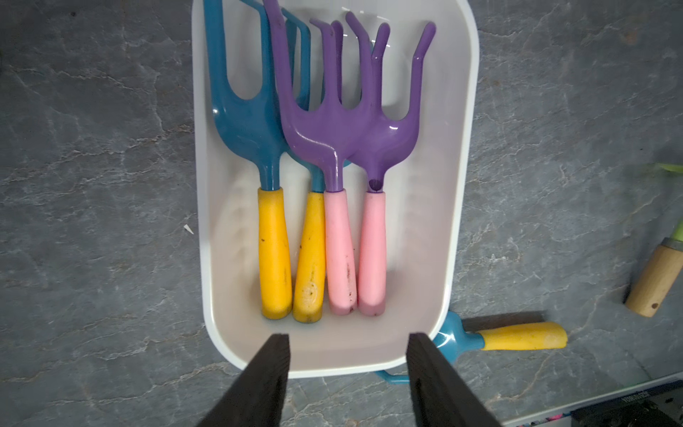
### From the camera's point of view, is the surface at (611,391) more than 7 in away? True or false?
True

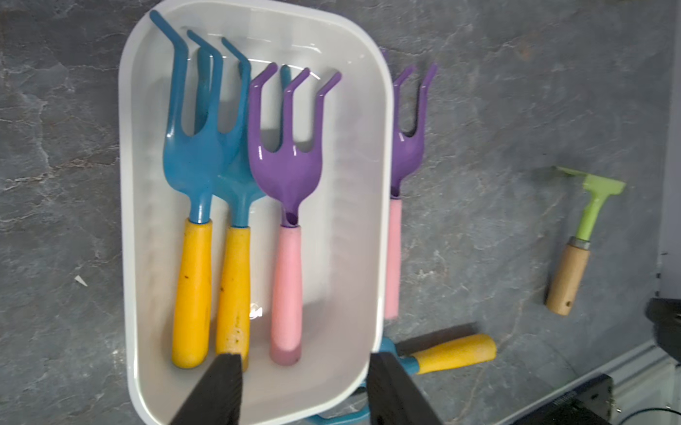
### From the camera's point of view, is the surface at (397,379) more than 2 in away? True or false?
True

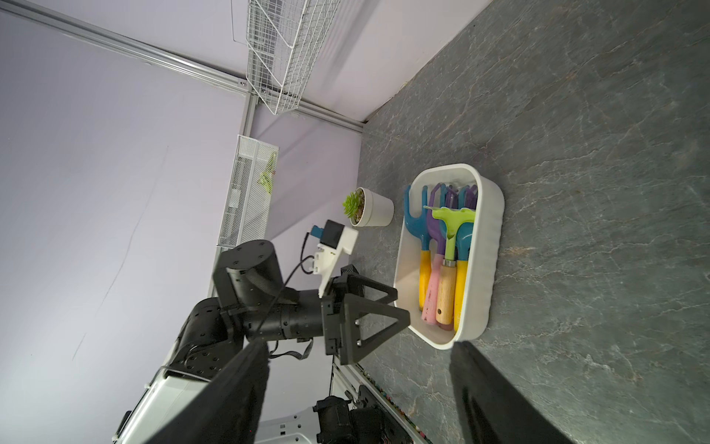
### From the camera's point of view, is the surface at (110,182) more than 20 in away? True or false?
True

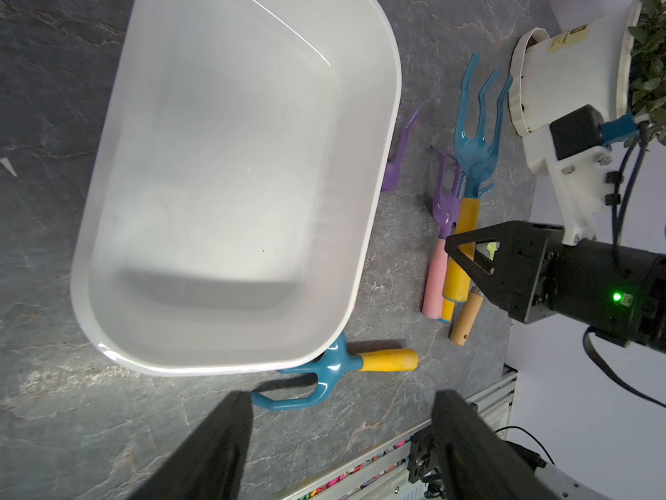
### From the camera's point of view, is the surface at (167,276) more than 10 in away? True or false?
False

